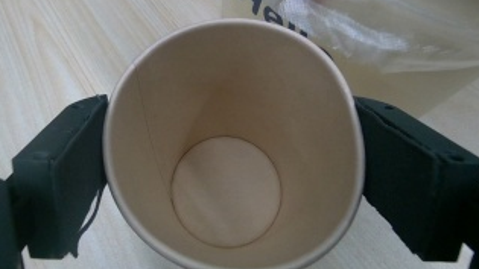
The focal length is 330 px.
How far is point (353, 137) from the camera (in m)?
0.086
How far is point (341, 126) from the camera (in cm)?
9.0
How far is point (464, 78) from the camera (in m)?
0.124
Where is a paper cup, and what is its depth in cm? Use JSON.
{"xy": [233, 145], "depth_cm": 16.3}
